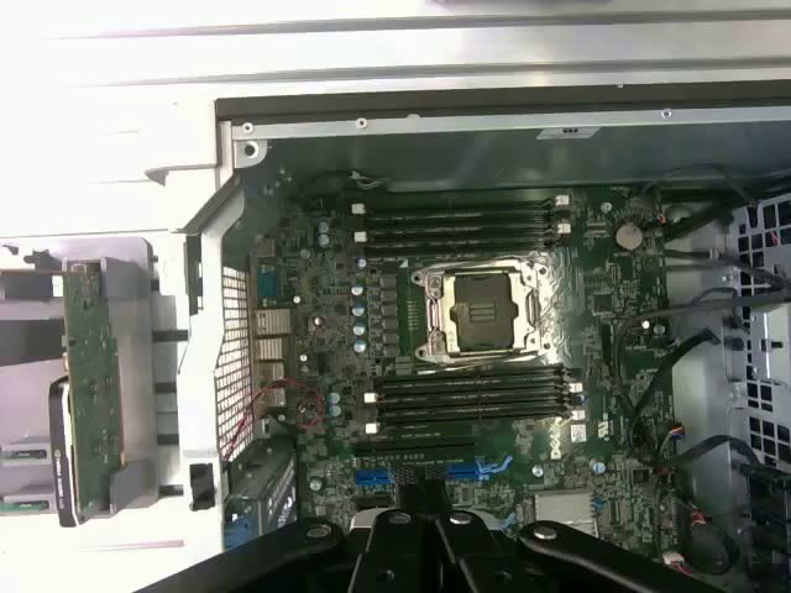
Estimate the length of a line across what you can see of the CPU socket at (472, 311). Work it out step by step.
Physical size ~ 8.4 cm
Edges: (427, 314), (541, 308)
Size in the image = sqrt((541 - 427)**2 + (314 - 308)**2) = 114 px
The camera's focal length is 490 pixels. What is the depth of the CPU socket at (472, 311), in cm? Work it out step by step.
Distance from the camera = focal length * physical size / size in the image = 490 * 8.4 / 114 = 36.1 cm
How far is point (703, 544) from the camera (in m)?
0.361
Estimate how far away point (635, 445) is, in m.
0.358
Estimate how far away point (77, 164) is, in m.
0.377
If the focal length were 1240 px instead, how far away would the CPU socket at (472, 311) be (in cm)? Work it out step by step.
Distance from the camera = focal length * physical size / size in the image = 1240 * 8.4 / 114 = 91.4 cm
